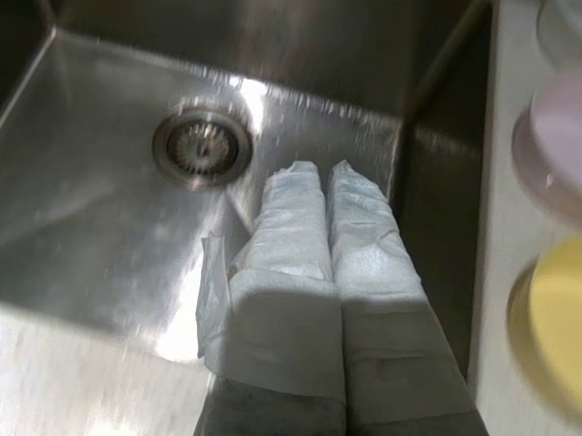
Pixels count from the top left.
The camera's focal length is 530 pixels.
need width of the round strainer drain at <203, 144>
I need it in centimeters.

Width-wise, the round strainer drain at <203, 144> comes in at 11.3 centimeters.

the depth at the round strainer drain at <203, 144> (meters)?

The round strainer drain at <203, 144> sits 0.631 meters from the camera.

